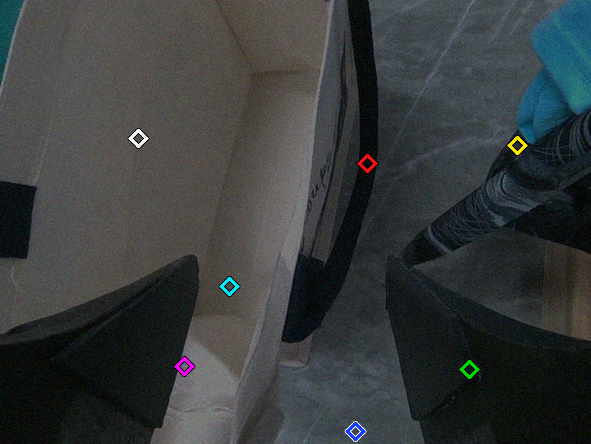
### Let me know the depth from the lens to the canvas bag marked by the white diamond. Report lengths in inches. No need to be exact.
Approximately 11 inches.

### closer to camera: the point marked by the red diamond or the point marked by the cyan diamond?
The point marked by the red diamond, by the look of it.

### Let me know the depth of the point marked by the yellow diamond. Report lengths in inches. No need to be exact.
Around 13 inches.

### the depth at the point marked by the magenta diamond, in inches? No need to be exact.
Roughly 8 inches from the viewpoint.

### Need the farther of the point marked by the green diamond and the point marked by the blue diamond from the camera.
My answer is the point marked by the blue diamond.

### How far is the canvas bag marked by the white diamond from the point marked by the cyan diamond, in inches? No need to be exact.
Somewhere around 7 inches.

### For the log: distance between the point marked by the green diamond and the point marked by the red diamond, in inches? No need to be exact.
They're about 8 inches apart.

